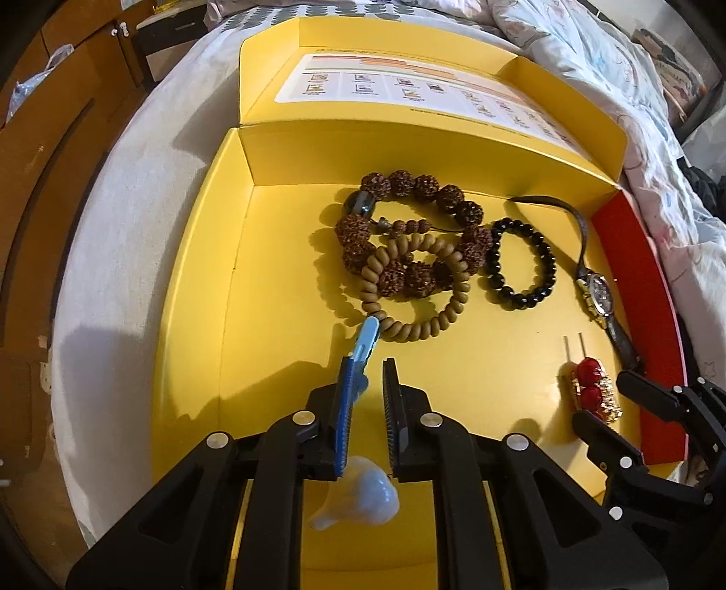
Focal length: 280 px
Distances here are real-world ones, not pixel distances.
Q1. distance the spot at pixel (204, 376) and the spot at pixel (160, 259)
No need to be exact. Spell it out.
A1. Eight centimetres.

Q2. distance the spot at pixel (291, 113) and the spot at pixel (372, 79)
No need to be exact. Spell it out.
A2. Ten centimetres.

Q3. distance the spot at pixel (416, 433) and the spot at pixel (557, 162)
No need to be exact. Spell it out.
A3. Twenty-one centimetres.

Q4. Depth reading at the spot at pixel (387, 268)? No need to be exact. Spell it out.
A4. Fourteen centimetres.

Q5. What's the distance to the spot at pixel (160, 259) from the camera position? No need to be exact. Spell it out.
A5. Fourteen centimetres.

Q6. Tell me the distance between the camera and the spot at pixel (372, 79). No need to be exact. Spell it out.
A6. Eighteen centimetres.

